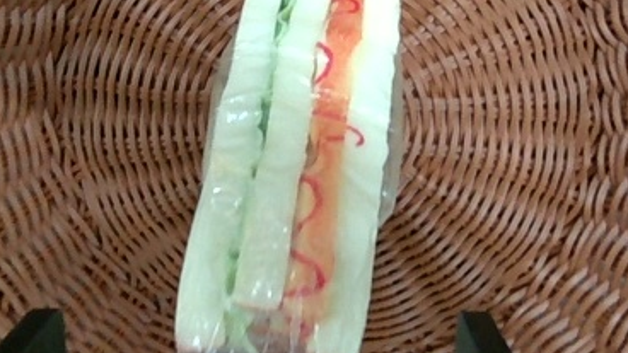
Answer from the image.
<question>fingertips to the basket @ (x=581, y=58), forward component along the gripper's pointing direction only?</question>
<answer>Close to 10.7 cm.</answer>
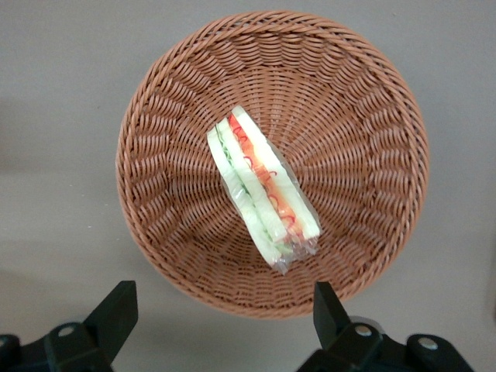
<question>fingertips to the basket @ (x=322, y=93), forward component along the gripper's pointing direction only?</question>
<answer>Close to 16.3 cm.</answer>
